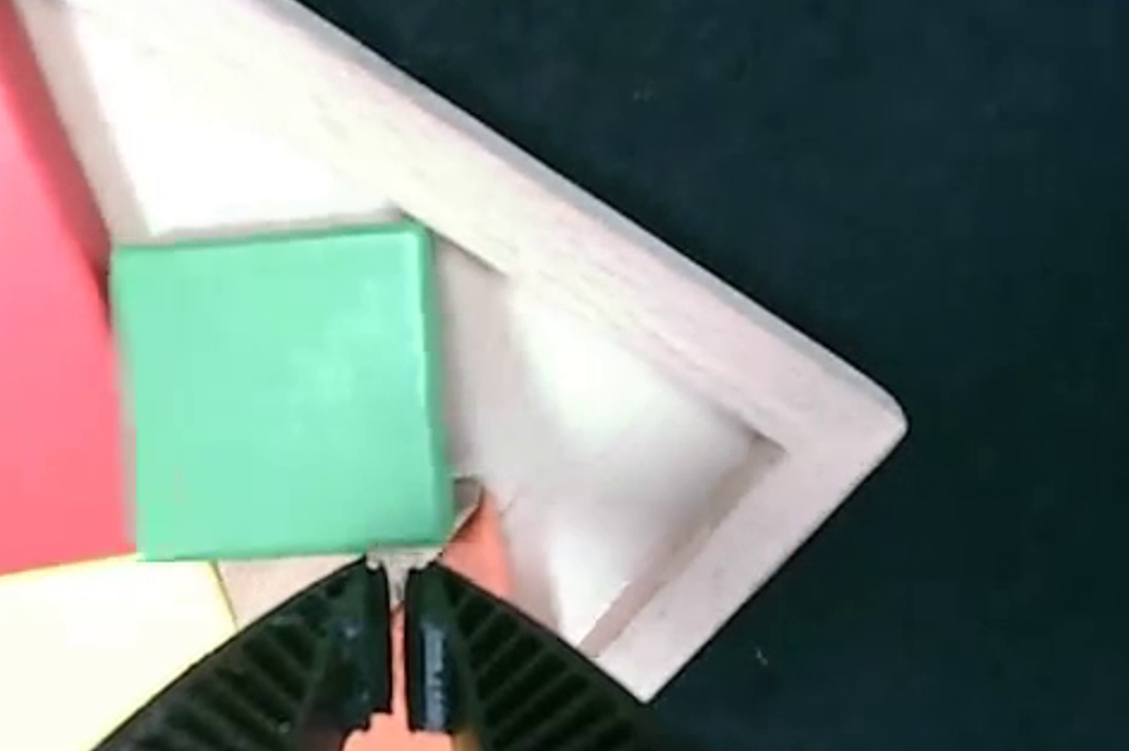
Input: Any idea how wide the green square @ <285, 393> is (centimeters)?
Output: 3.8
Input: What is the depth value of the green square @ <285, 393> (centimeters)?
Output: 12.4
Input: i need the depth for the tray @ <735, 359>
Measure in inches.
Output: 5.0
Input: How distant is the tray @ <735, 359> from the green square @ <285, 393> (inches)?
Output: 2.1
